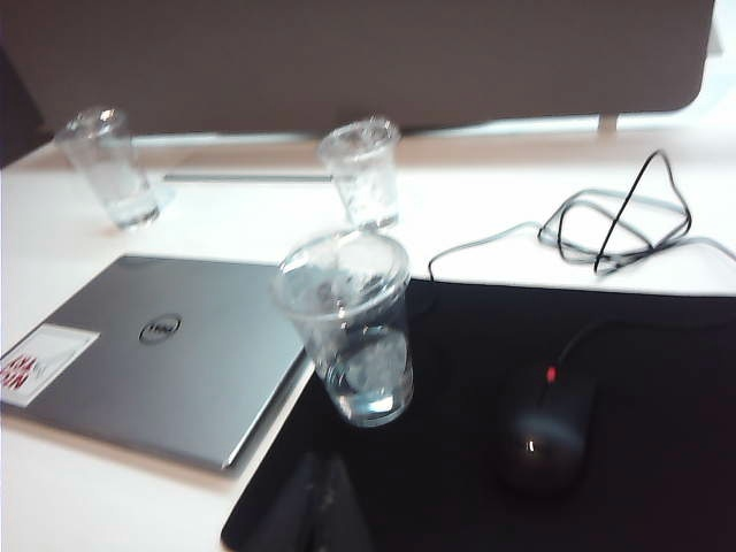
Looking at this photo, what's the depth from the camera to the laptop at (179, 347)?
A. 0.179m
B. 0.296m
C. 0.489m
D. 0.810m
C.
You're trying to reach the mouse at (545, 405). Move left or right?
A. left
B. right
B.
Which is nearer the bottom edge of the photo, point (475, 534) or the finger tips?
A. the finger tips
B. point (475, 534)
B.
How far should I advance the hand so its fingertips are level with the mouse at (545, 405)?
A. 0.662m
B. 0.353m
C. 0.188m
C.
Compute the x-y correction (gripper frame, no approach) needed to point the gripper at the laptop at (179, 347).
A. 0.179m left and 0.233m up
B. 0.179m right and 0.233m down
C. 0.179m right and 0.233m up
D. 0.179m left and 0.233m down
D.
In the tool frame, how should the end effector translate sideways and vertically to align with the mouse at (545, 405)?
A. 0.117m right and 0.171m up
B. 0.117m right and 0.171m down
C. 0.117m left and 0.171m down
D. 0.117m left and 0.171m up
B.
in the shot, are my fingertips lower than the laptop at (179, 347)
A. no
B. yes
B.
